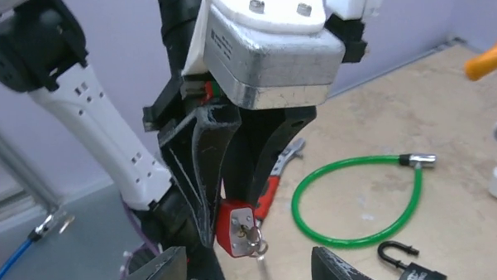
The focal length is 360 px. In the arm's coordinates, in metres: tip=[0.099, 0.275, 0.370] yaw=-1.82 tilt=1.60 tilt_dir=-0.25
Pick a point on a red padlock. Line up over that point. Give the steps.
Red padlock: at (236, 218)
Where the gripper would land: below the picture
Offset right in the picture ≈ -0.019 m
Offset up in the picture ≈ 0.062 m
Picture right, in the arm's axes = (cos(yaw), sin(yaw)) = (cos(-1.82), sin(-1.82)) = (-0.247, -0.969)
Picture up, in the arm's axes = (-sin(yaw), cos(yaw)) = (0.969, -0.247)
Move = offset right * picture right + offset up * picture up = -0.019 * (-0.247, -0.969) + 0.062 * (0.969, -0.247) = (0.065, 0.003) m
New position = tip + move = (0.099, 0.275) + (0.065, 0.003) = (0.164, 0.278) m
Distance to move = sqrt(0.065^2 + 0.003^2) = 0.065 m
Lined up before moving (within 0.02 m)? 0.065 >= 0.02, so no
